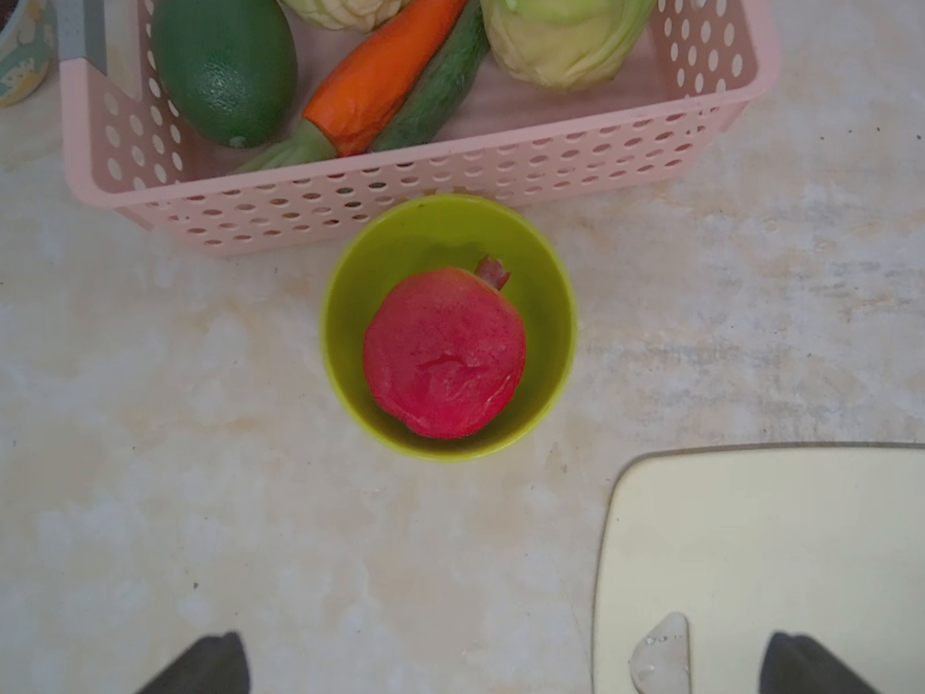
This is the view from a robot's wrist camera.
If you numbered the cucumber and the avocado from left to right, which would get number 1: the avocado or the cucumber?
The avocado.
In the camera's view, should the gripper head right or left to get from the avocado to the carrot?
Right.
